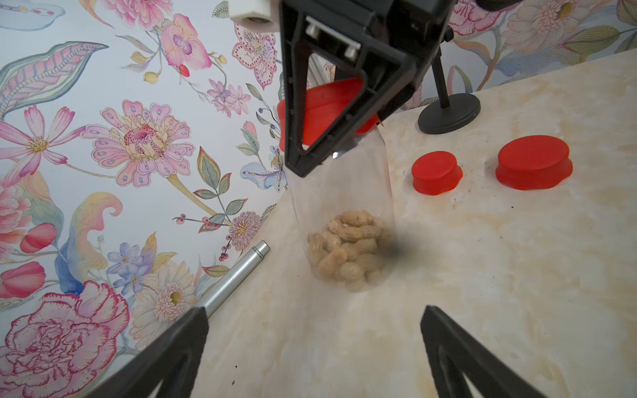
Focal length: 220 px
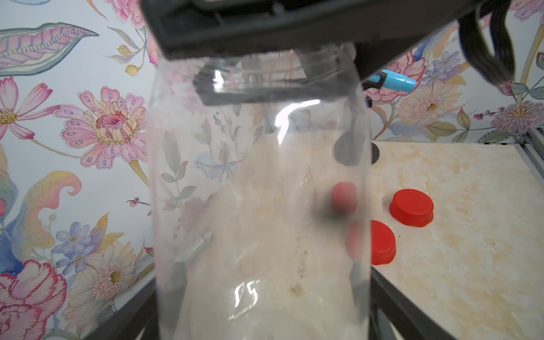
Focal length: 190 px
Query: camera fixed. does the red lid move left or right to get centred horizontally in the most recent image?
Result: left
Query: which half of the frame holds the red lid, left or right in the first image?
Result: right
